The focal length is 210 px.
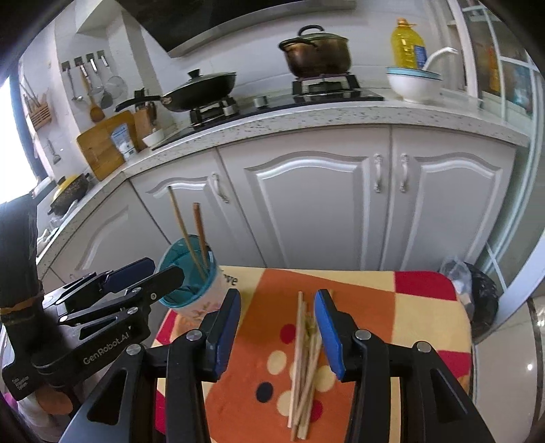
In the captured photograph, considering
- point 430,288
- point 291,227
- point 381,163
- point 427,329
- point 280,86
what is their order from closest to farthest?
1. point 427,329
2. point 430,288
3. point 381,163
4. point 291,227
5. point 280,86

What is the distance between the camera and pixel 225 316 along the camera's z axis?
0.095 meters

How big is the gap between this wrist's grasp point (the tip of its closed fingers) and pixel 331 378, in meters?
0.221

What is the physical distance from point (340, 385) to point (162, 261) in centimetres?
35.6

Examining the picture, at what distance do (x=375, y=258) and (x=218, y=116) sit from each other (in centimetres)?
76.9

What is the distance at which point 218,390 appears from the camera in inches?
10.76

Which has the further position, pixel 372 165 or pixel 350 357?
pixel 372 165

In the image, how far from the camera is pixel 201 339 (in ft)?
0.251

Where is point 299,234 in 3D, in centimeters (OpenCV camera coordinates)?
(8.2, -2.2, 68.4)

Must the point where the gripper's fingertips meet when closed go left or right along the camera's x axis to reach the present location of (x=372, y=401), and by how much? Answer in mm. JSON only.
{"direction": "right", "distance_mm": 29}

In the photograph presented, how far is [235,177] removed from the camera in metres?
0.579

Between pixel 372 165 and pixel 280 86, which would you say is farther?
pixel 280 86

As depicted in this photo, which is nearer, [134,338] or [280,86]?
[134,338]

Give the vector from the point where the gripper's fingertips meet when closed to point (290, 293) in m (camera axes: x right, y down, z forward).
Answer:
(0.029, 0.060, 0.254)

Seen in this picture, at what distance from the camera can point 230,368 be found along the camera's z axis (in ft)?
0.983

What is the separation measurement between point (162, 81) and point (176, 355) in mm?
1379

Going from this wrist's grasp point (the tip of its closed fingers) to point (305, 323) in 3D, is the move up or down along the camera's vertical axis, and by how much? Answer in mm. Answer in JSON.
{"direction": "down", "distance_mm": 100}

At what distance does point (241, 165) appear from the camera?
1.788 feet

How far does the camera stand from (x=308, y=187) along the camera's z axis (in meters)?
0.548

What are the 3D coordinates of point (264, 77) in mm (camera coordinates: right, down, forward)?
(-49, -782, 774)

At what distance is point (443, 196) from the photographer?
437 mm

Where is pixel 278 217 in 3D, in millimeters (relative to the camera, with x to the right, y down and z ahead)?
(12, -75, 653)

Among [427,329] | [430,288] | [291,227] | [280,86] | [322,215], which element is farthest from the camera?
[280,86]

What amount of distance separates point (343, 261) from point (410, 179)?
0.381 m

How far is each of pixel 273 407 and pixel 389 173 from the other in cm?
54.9

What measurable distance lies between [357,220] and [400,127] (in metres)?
0.302

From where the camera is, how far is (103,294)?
0.135 meters
